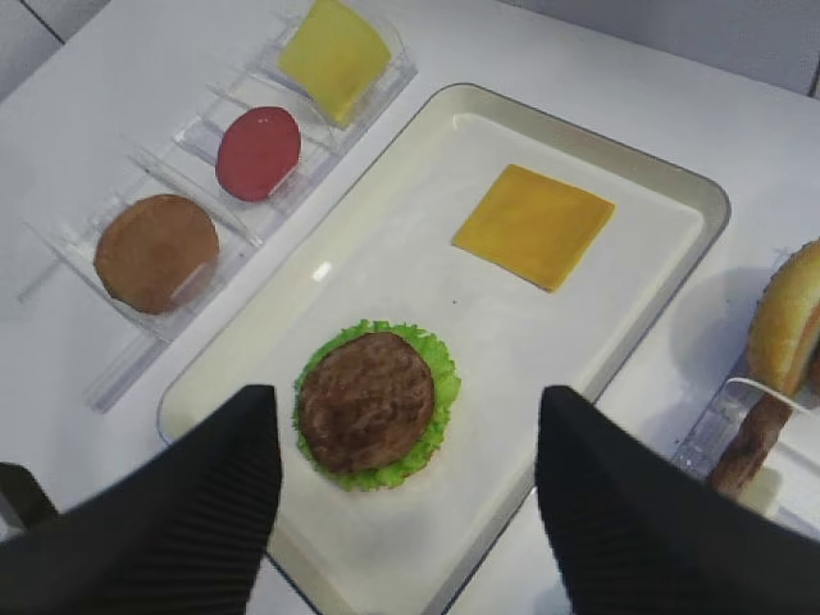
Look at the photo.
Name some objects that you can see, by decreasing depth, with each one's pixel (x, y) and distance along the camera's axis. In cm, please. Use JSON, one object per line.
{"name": "yellow cheese slice", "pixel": [336, 54], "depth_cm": 53.8}
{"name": "red tomato slice", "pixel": [259, 149], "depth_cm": 51.6}
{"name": "white tray", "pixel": [385, 251], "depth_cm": 49.7}
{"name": "brown burger patty", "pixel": [162, 251], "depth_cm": 48.2}
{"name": "yellow cheese slice", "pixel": [538, 228], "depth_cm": 46.8}
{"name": "green lettuce leaf", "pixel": [431, 347], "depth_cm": 42.4}
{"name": "brown burger patty", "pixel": [370, 400], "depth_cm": 39.8}
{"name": "brown bun", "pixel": [784, 332], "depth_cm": 30.6}

